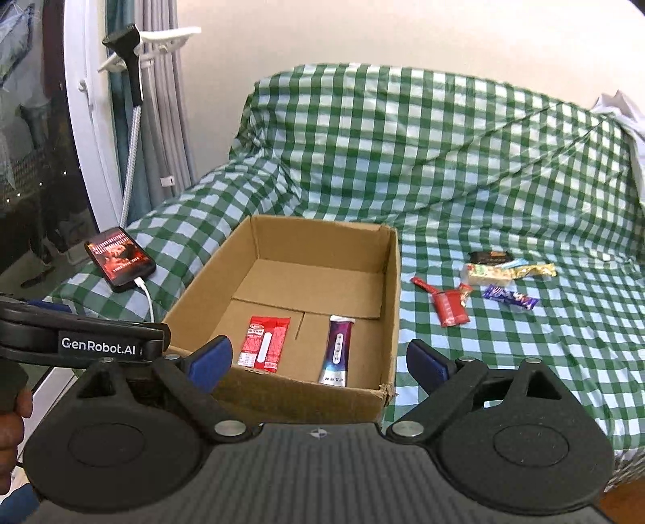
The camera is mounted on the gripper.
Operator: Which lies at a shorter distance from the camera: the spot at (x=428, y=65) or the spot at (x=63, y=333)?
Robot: the spot at (x=63, y=333)
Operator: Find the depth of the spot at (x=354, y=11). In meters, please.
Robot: 0.652 metres
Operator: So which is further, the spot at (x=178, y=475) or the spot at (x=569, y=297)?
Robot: the spot at (x=569, y=297)
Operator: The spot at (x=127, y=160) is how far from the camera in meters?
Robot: 0.824 metres
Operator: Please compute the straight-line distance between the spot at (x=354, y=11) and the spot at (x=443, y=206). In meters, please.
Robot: 0.654 metres
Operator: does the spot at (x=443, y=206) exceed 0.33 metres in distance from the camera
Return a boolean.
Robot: true
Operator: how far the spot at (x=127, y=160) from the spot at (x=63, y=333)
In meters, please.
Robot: 0.986 metres
